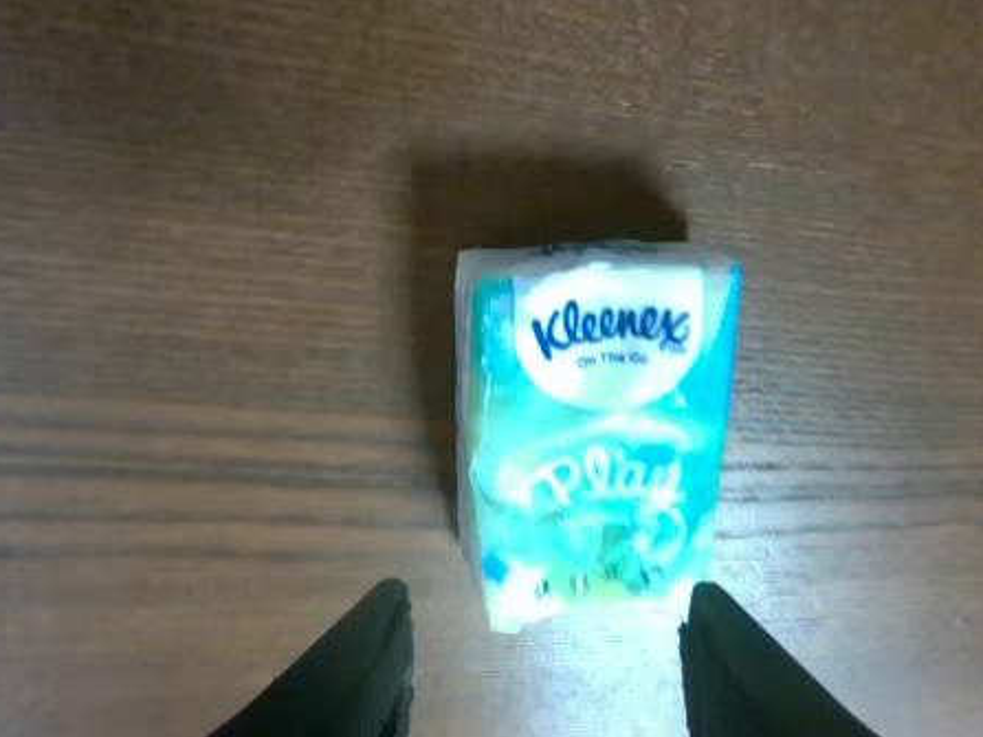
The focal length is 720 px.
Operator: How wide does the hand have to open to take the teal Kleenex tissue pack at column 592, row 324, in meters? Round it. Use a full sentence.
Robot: To fit around the teal Kleenex tissue pack at column 592, row 324, the fingers should spread 0.05 m.
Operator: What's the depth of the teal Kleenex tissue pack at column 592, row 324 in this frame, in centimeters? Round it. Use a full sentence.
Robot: From the viewpoint of this photo, the teal Kleenex tissue pack at column 592, row 324 is 13 cm away.
